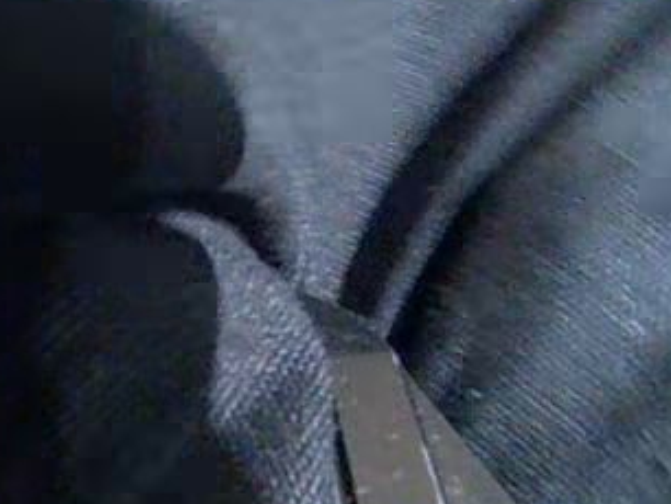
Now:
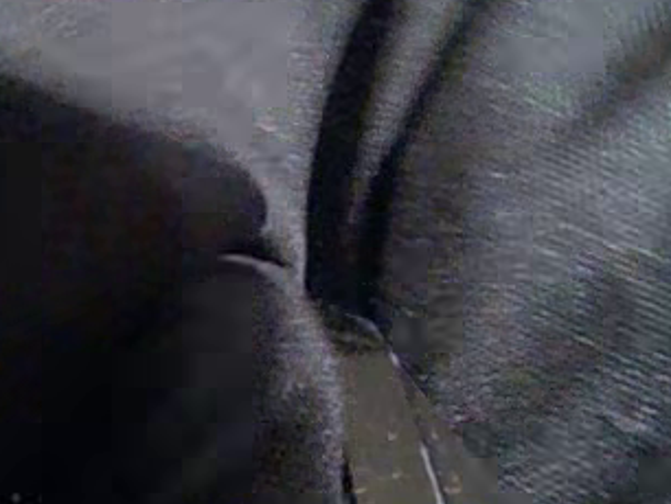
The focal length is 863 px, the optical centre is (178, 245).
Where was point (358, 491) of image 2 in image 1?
on the gripper
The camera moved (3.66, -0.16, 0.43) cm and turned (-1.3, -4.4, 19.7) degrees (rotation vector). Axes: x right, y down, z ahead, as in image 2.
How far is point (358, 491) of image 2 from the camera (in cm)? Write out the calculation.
Same point in image 1: it moves with the camera, so can't triangulate
Depth ≈ 8.2 cm
